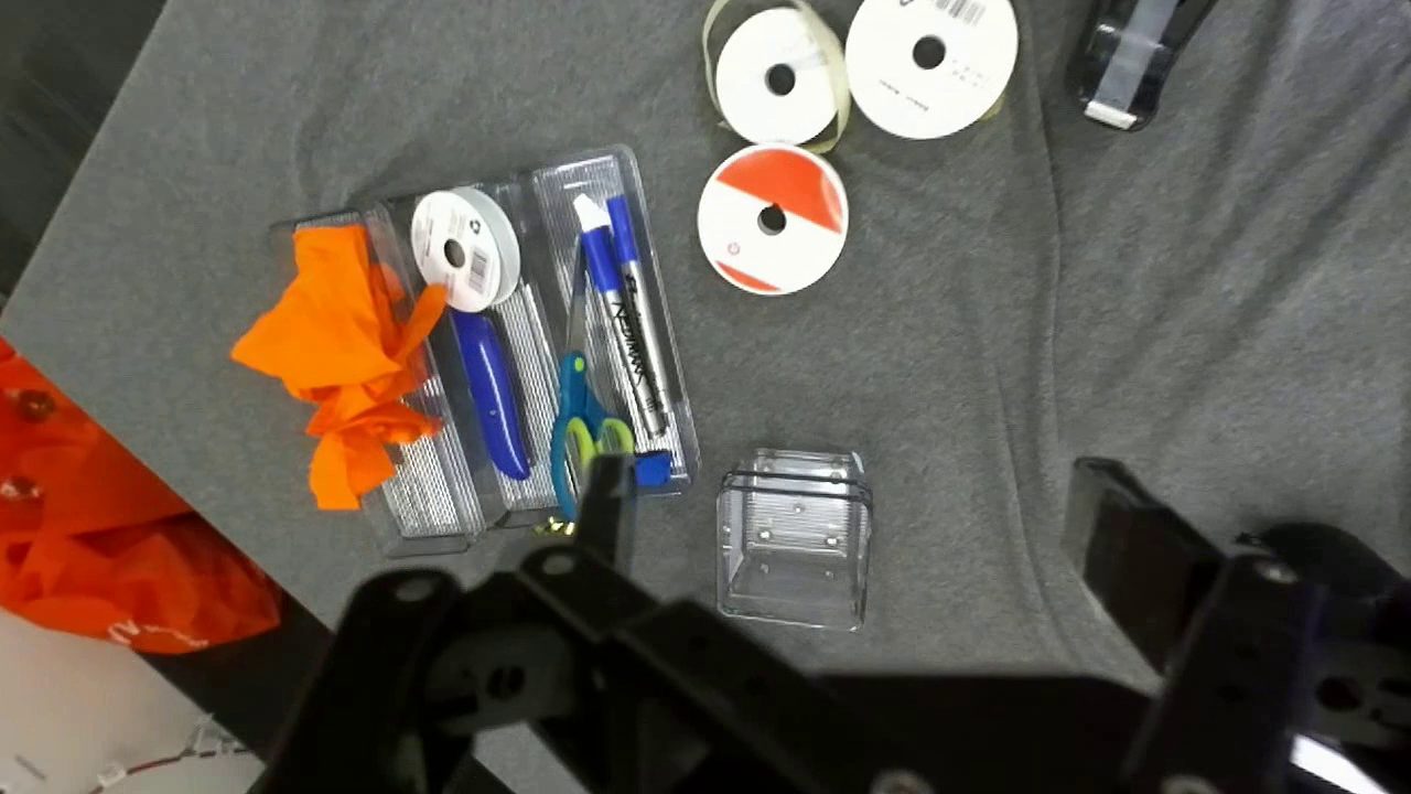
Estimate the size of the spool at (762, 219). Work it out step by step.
Physical size ≈ 10.2 cm
Endpoints: (698, 219), (848, 219)
Apparent size = 848 - 698 = 150 px
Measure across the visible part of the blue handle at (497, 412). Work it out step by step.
Physical size ≈ 12.3 cm
Endpoints: (471, 314), (516, 479)
Apparent size = √((516 - 471)² + (479 - 314)²) = 171 px
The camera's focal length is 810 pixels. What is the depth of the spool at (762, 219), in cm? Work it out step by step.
Depth = focal length · physical size / apparent size = 810 · 10.2 / 150 = 55.1 cm
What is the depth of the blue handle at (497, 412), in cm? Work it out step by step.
Depth = focal length · physical size / apparent size = 810 · 12.3 / 171 = 58.3 cm
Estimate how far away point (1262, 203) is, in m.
0.504
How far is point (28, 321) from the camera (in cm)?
72.5
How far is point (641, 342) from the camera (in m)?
0.595
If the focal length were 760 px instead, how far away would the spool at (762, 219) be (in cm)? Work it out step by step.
Depth = focal length · physical size / apparent size = 760 · 10.2 / 150 = 51.7 cm
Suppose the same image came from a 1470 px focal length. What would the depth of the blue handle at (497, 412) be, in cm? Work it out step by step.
Depth = focal length · physical size / apparent size = 1470 · 12.3 / 171 = 105.7 cm
